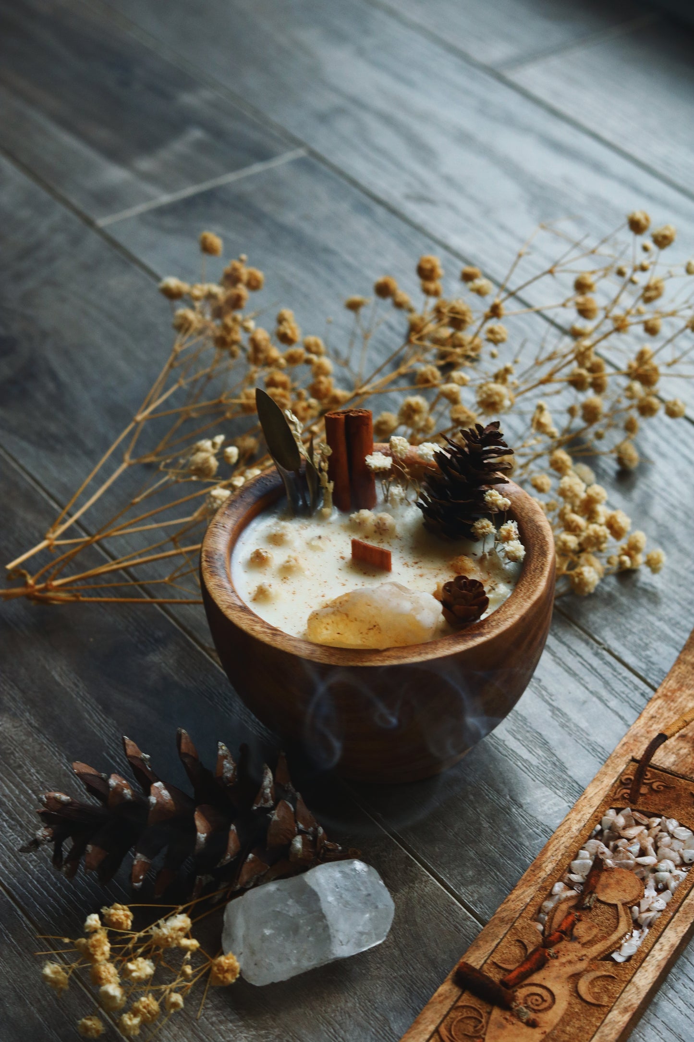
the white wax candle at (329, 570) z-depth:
55 cm.
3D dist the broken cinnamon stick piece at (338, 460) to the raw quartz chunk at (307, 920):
16 cm.
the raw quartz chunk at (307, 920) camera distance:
53 cm.
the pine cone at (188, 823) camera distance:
55 cm.
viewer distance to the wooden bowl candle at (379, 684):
50 cm.
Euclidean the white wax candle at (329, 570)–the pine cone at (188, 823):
10 cm.
